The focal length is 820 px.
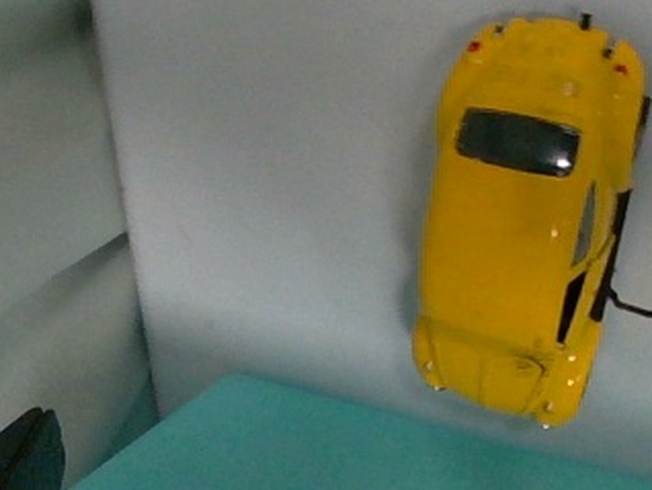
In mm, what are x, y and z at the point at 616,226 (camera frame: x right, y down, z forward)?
(71, -5, 202)

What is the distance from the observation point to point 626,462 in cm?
24.0

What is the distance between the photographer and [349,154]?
0.242 m

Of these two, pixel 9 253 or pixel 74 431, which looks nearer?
pixel 9 253

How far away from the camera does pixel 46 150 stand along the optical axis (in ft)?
0.850

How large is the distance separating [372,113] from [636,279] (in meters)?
0.084

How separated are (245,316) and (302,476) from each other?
7.0 centimetres

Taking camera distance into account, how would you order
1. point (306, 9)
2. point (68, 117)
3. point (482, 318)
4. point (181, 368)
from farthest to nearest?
1. point (181, 368)
2. point (68, 117)
3. point (306, 9)
4. point (482, 318)

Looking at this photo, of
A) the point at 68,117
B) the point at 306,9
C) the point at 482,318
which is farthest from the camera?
the point at 68,117

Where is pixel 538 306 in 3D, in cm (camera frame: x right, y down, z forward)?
(4.8, 1.4, 18.8)

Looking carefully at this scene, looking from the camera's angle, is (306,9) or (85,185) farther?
(85,185)

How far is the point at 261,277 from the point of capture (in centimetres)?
27.9

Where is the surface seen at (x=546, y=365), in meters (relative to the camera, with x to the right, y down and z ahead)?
(0.055, 0.030, 0.206)

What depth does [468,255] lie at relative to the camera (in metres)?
0.190

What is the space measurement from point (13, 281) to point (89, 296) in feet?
0.162

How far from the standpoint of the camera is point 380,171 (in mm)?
239

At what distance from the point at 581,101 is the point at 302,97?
0.090 meters

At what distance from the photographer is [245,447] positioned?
254mm

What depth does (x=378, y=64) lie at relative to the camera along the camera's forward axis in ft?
0.739

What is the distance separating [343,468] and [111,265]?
0.121 metres

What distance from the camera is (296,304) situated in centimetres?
27.6

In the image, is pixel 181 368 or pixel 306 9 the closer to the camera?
pixel 306 9

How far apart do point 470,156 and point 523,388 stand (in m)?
0.066
